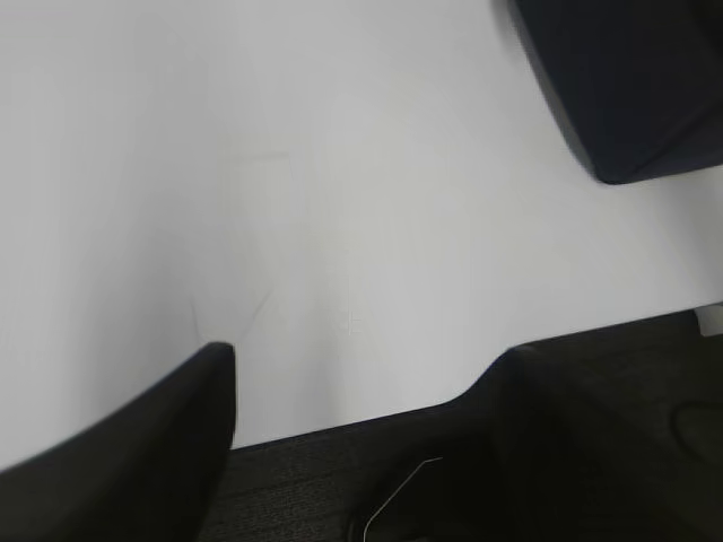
**Question:** Any idea how far the surface at (x=630, y=276) is from the table at (x=339, y=227), in centimetres? Tell me briefly.
**Answer:** ~19.5 cm

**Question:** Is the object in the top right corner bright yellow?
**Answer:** No, it's dark, nearly black.

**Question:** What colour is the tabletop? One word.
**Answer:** White

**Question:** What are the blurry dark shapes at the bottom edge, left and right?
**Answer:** The gripper's fingers

**Question:** How far is the table at (x=339, y=227) from where the picture was taken, in centimetres? Tell me briefly.
**Answer:** 37.2 cm from the camera.

